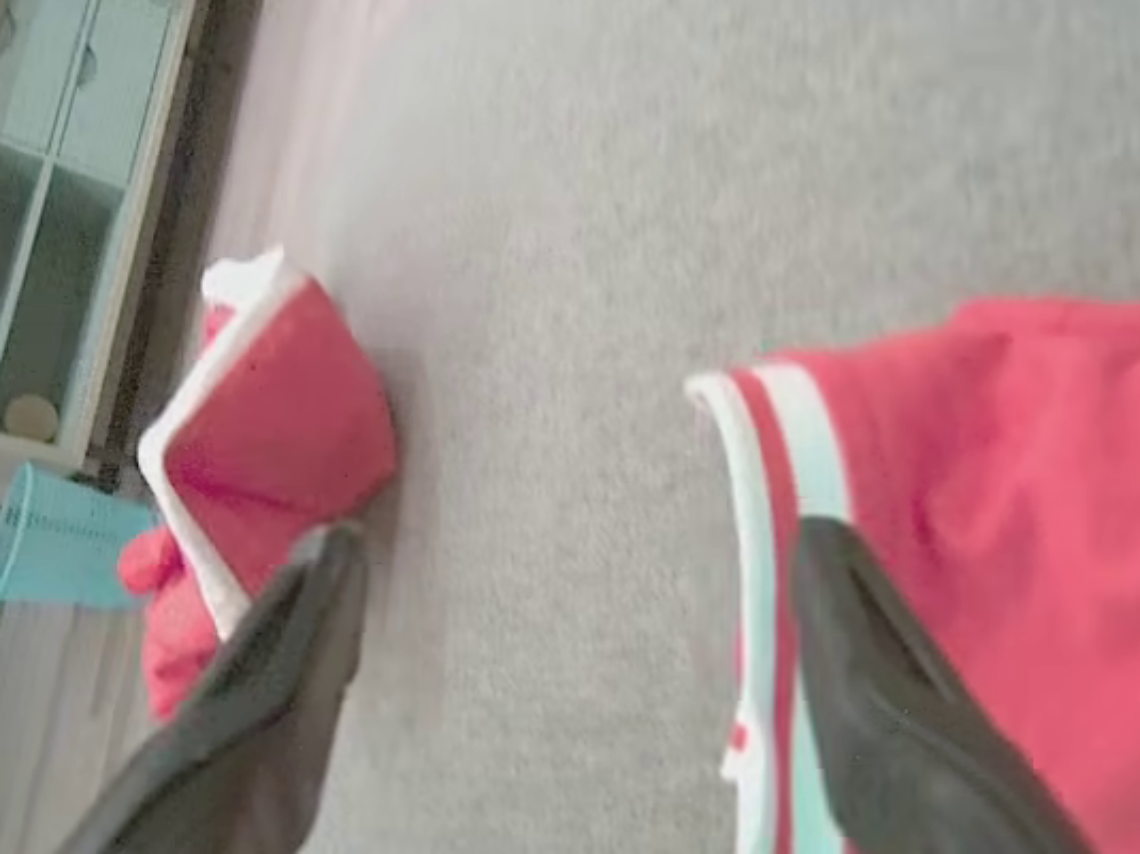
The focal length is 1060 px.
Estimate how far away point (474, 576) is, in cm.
29.7
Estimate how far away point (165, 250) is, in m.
2.46
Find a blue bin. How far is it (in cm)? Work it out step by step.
Pixel: (69, 529)
Opposite edges: (56, 601), (83, 487)
Apparent span = √((83 - 56)² + (601 - 487)²) = 117 px
True span ≈ 21.2 cm
Distance = focal length × true span / apparent span = 1060 × 21.2 / 117 = 192.1 cm
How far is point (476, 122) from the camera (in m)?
0.37
